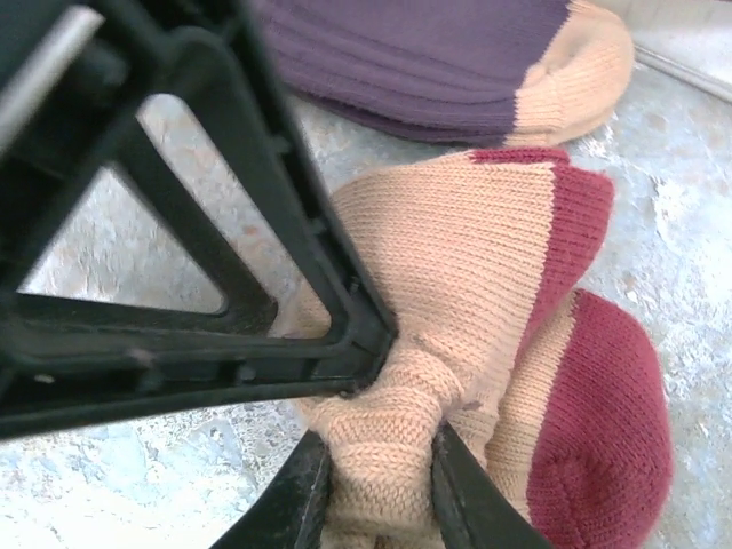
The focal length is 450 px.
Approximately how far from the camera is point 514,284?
3.61 inches

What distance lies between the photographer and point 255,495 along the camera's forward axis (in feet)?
0.384

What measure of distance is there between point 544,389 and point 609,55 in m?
0.112

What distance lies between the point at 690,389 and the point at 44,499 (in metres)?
0.179

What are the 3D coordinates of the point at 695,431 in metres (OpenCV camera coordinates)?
(0.087, 0.042, 0.118)

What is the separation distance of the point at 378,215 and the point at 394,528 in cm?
6.2

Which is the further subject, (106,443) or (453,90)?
(453,90)

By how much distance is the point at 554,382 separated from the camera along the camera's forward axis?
109 mm

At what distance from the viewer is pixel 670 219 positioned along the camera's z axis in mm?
147

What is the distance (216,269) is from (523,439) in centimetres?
8.8

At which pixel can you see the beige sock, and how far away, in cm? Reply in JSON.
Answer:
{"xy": [458, 263], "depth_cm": 9.1}

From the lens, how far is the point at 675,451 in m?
0.116

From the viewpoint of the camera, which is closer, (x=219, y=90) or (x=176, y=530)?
(x=219, y=90)

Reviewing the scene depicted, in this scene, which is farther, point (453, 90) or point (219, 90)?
point (453, 90)

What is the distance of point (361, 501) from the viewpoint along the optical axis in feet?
0.234

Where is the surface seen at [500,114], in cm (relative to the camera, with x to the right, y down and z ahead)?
(4.2, -5.1, 14.3)

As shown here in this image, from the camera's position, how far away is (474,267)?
9.1 cm

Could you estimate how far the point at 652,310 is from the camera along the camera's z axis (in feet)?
0.438

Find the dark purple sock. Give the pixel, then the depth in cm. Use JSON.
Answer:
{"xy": [423, 57], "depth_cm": 17.1}
